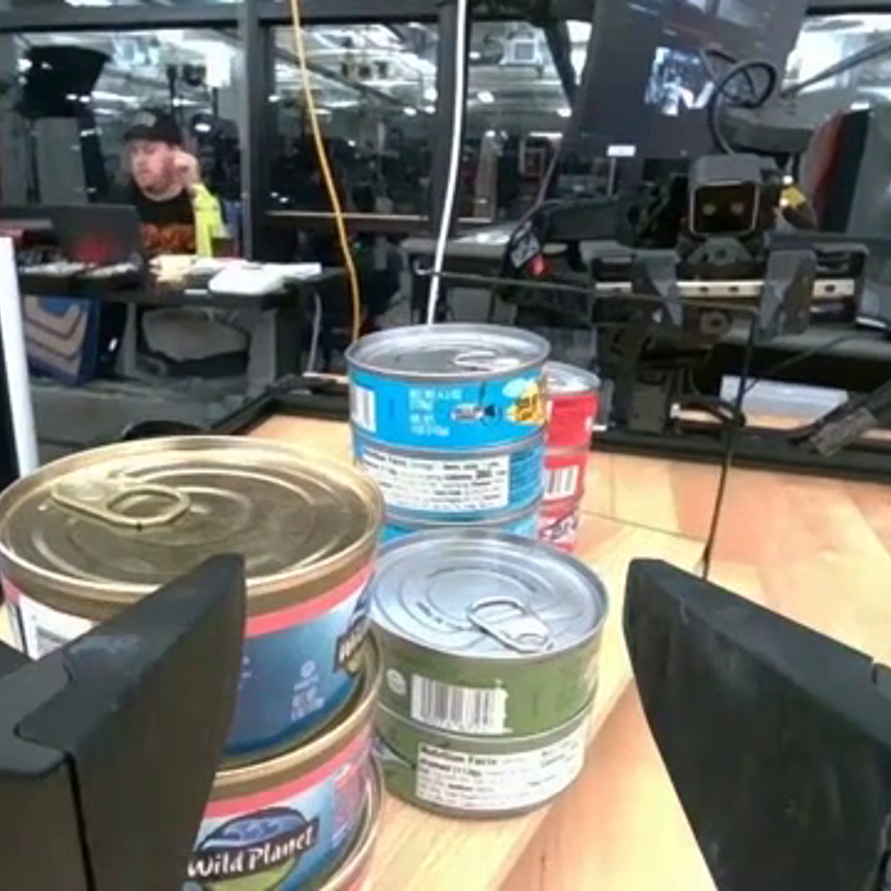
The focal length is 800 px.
Query: For the fingertips, which is closer: the blue-and-red labelled can at (444,379) or the tin at (278,837)? Tell me briefly.
Result: That would be the tin.
Query: The blue-labelled can at (471,483) closer than 300 mm to the fingertips?
Result: yes
